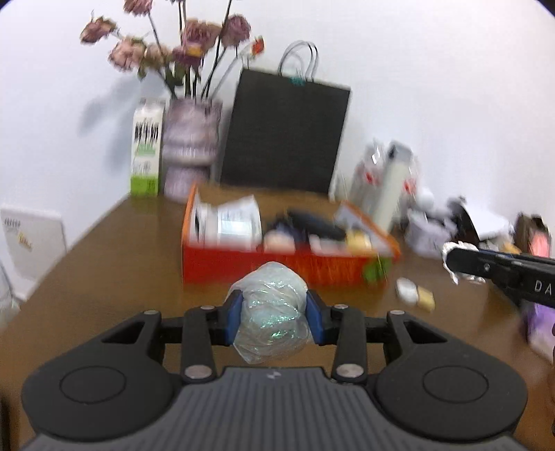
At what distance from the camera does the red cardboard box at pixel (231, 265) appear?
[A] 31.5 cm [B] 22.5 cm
A
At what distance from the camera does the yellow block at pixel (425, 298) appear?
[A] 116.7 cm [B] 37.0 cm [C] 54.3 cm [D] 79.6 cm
B
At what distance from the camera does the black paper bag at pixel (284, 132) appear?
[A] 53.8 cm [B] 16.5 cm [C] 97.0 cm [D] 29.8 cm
A
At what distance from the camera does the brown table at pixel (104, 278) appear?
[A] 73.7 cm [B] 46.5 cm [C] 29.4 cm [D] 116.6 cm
C
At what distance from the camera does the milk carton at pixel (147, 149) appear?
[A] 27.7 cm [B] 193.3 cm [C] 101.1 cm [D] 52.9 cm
D
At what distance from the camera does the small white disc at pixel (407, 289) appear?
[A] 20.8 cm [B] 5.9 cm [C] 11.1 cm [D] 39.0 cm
D
